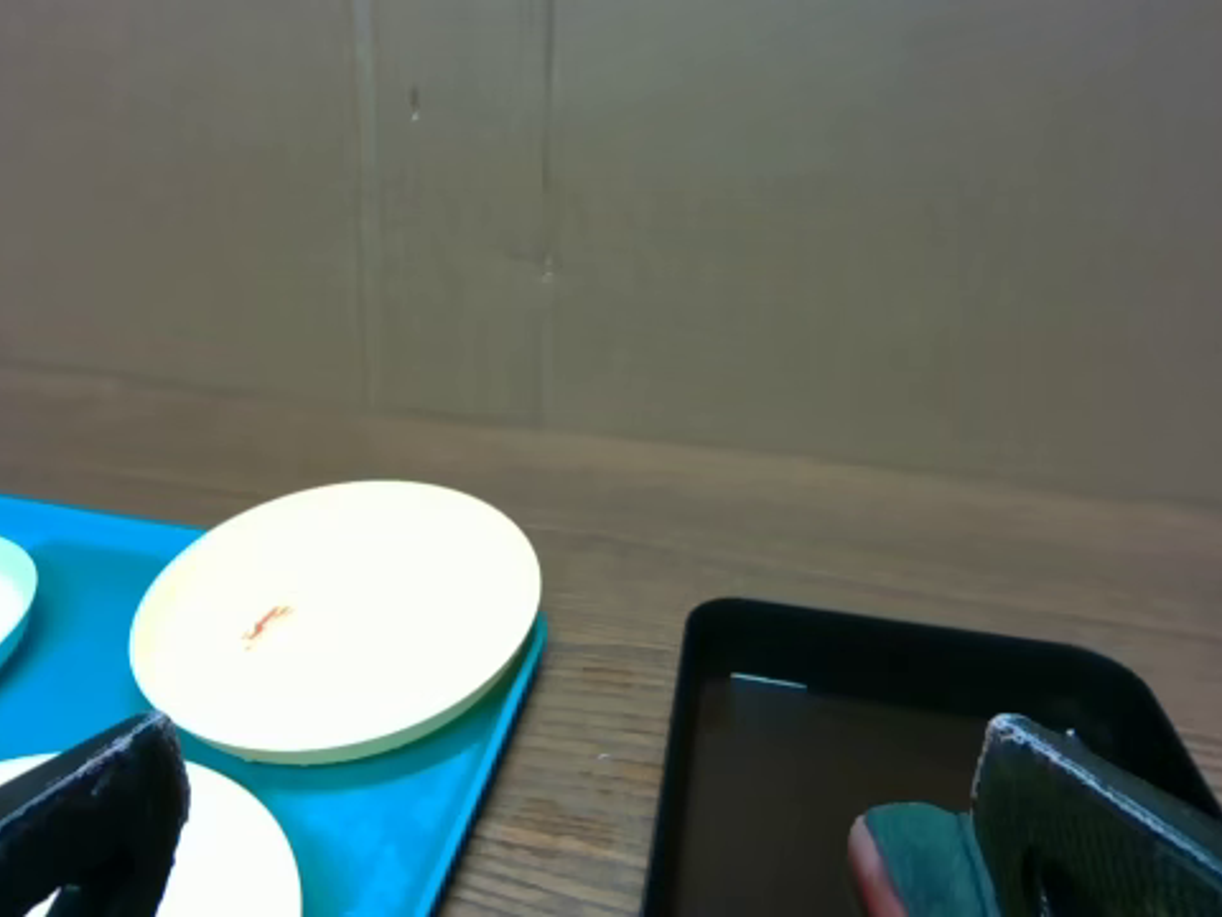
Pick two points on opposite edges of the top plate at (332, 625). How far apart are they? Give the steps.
Real size ≈ 18.1 cm
Edges: (131, 664), (538, 582)
Size in pixels = √((538 - 131)² + (664 - 582)²) = 415 px
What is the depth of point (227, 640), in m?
0.388
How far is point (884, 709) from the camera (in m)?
0.370
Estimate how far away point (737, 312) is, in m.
0.598
